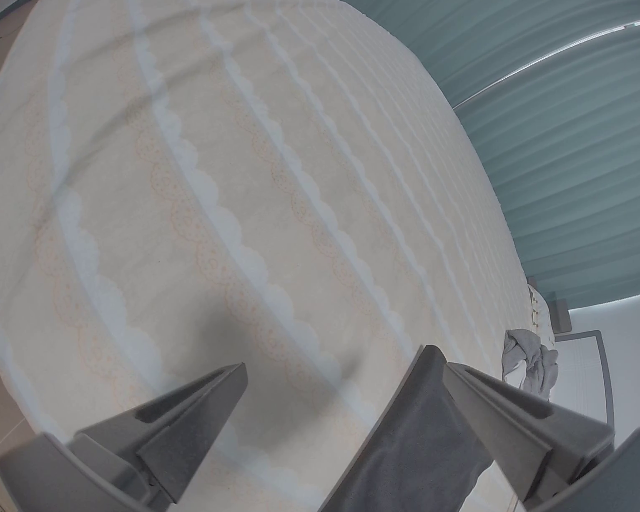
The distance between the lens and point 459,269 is 30.5 centimetres.
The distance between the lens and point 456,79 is 96.7 centimetres.
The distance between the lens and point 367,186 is 21.6 centimetres.
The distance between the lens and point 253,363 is 11.3 centimetres.
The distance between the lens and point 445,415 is 17.3 centimetres.
